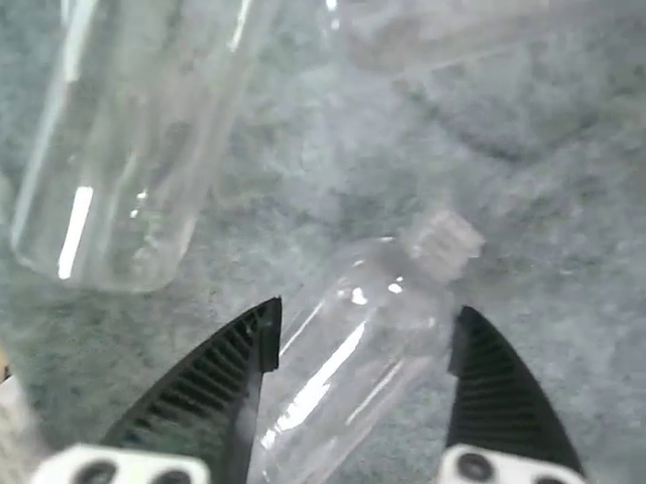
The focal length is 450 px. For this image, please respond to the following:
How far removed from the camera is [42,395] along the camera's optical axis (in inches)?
6.84

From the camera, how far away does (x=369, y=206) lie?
140mm

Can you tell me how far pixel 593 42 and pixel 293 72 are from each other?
80 millimetres

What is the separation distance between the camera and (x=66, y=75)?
13.5 centimetres

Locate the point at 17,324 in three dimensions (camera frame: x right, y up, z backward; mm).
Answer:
(-113, -29, -165)

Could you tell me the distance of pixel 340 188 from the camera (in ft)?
0.456

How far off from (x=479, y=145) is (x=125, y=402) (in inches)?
6.09

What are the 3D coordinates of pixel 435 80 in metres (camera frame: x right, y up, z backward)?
(0.029, 0.045, -0.127)

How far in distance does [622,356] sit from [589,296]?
0.025m

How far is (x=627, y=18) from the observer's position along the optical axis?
117 mm

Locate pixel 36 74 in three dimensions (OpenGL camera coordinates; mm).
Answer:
(-88, 51, -136)

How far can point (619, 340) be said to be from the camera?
146 millimetres

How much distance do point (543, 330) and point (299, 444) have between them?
95mm

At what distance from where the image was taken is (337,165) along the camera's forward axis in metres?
0.137

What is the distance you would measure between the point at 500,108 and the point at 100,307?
0.145 meters

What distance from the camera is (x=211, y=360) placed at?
0.346 ft

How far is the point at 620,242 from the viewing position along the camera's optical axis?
5.35 inches

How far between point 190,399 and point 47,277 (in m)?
0.096
